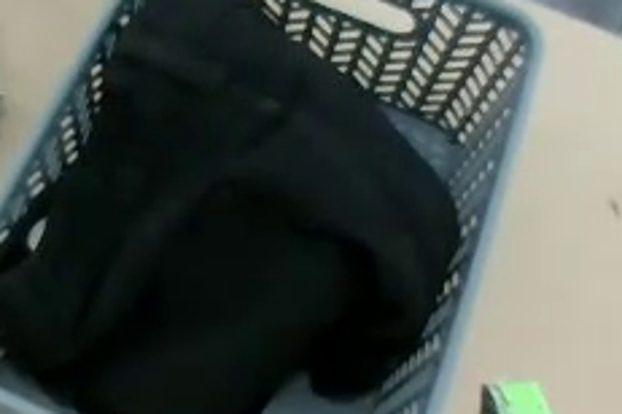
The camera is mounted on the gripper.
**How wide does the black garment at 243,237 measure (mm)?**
203 mm

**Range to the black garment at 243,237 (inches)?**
17.1 in

